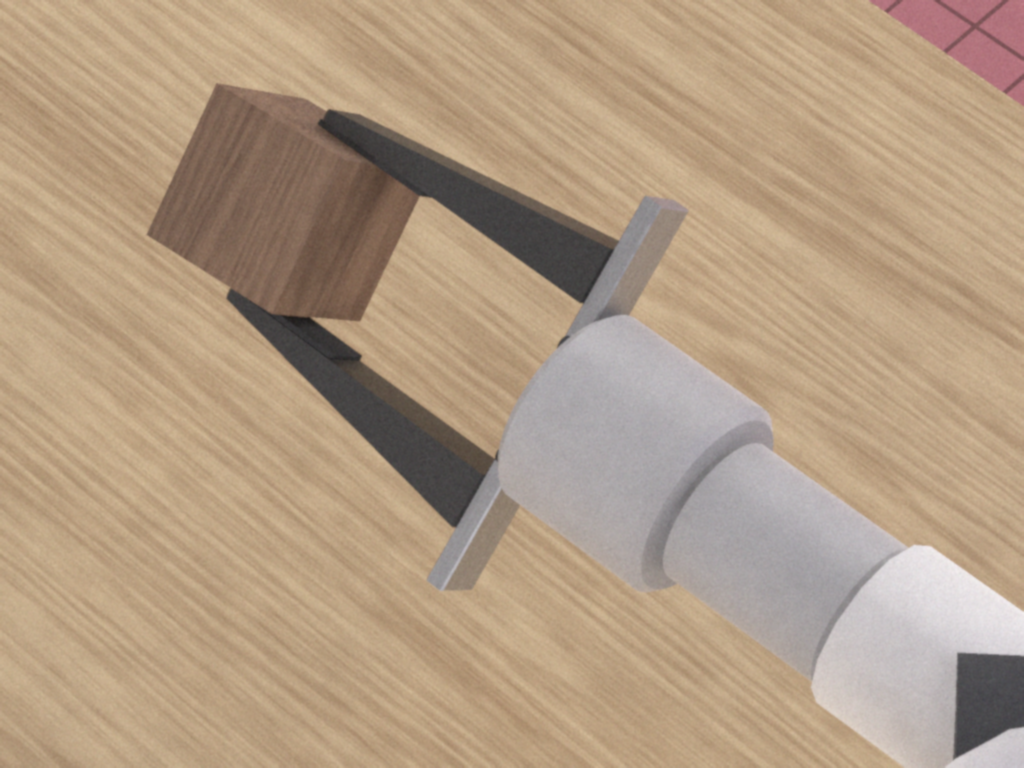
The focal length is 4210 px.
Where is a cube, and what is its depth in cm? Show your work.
Pixel: (282, 207)
Edge pixels: (183, 156), (391, 255)
Apparent span = √((391 - 183)² + (255 - 156)²) = 230 px
Real span ≈ 6.5 cm
Depth = focal length × real span / apparent span = 4210 × 6.5 / 230 = 119.0 cm
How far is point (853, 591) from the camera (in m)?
1.058
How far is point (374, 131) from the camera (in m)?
1.141
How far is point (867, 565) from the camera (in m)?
1.061
